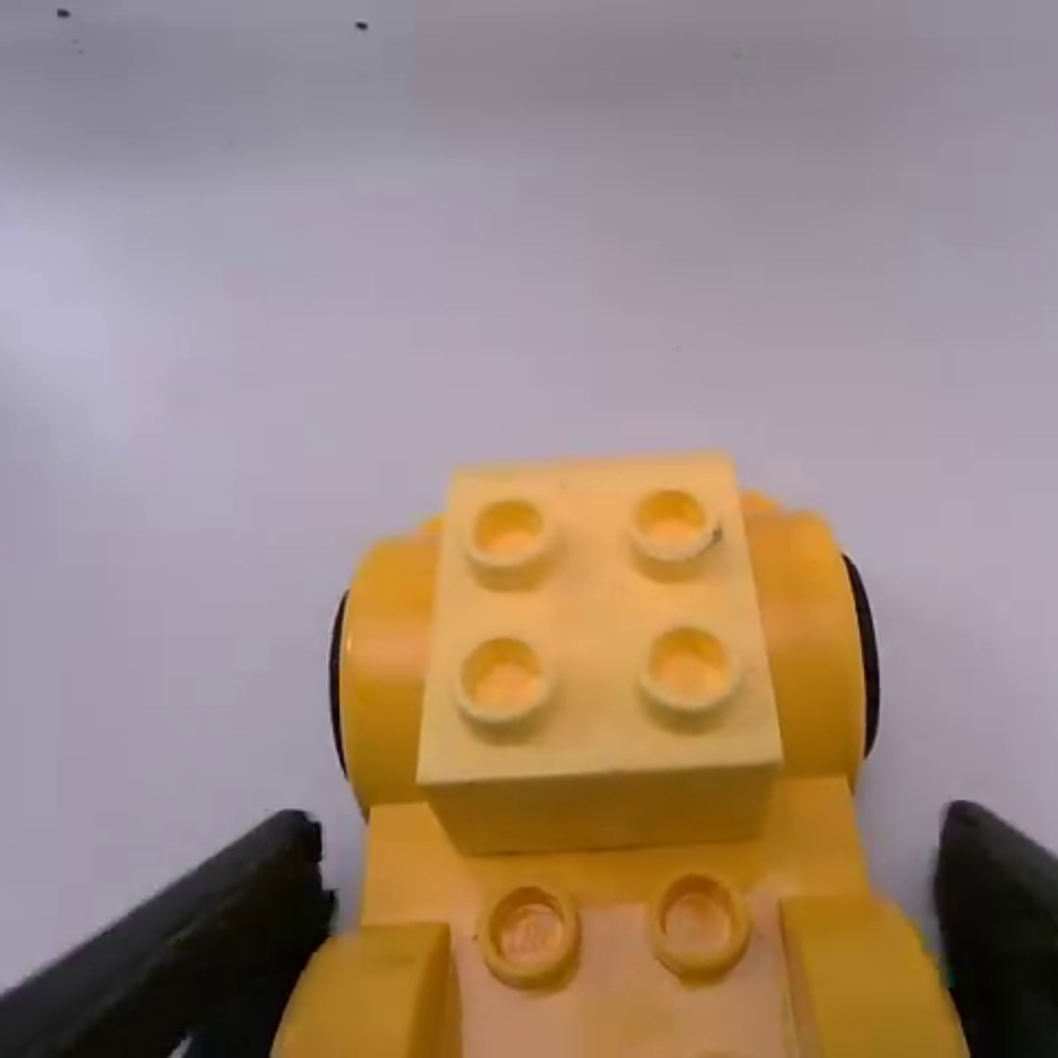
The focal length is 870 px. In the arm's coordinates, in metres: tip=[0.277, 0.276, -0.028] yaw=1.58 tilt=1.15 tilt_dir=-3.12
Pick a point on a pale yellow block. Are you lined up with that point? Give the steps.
Pale yellow block: pixel (600, 660)
Spot straight below the gripper: (630, 856)
Error right in the image: about -0.002 m
Error up in the image: about 0.007 m
Image right, in the arm's axes = (cos(yaw), sin(yaw)) = (cos(1.58), sin(1.58)) = (-0.009, 1.000)
Image up, in the arm's axes = (-sin(yaw), cos(yaw)) = (-1.000, -0.009)
Move = error right * image right + error up * image up = -0.002 * (-0.009, 1.000) + 0.007 * (-1.000, -0.009) = (-0.007, -0.002) m
New position = tip + move = (0.277, 0.276) + (-0.007, -0.002) = (0.270, 0.274) m
Length of the move = sqrt((-0.007)^2 + (-0.002)^2) = 0.007 m
Lined up (within 0.02 m)? 0.007 < 0.02, so yes
